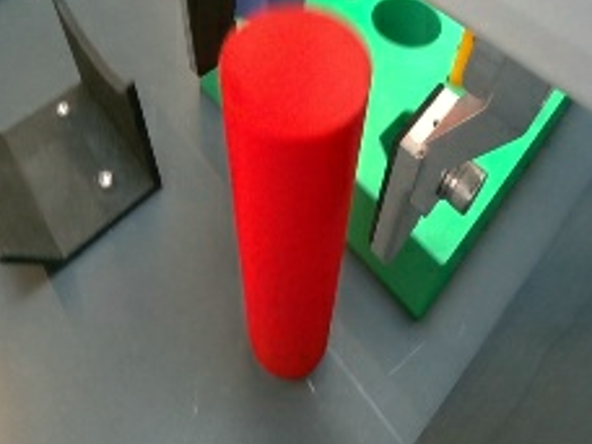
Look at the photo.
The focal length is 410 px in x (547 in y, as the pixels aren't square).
Could a parallel gripper set to 0.07 m close around the cylinder near [294, 79]? -> yes
